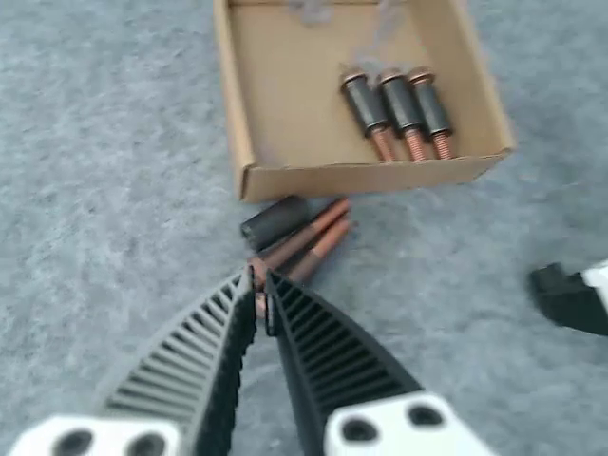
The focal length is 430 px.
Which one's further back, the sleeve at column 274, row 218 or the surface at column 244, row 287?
The sleeve at column 274, row 218.
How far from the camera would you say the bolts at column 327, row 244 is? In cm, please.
22.9 centimetres.
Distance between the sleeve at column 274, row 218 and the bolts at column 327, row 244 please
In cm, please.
3.1 centimetres.
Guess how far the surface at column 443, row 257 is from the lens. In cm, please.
24.5 centimetres.
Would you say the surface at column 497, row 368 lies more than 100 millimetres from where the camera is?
Yes.
